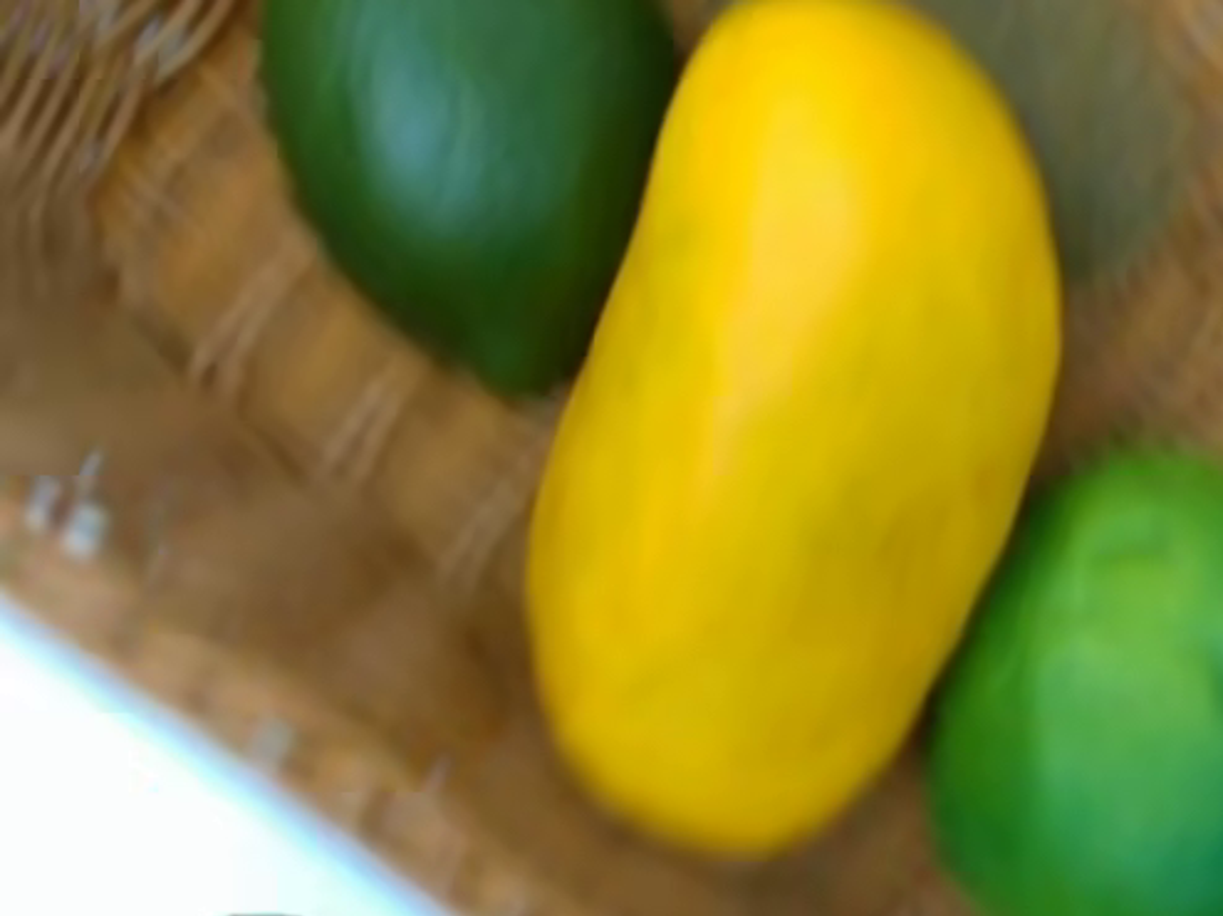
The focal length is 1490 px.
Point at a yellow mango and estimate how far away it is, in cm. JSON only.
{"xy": [793, 422], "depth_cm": 18.4}
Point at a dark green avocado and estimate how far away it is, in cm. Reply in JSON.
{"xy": [474, 162], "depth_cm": 19.4}
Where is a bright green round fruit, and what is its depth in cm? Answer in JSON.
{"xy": [1162, 719], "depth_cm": 20.4}
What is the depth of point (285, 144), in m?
0.21
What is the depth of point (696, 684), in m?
0.20
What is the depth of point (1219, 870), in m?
0.21
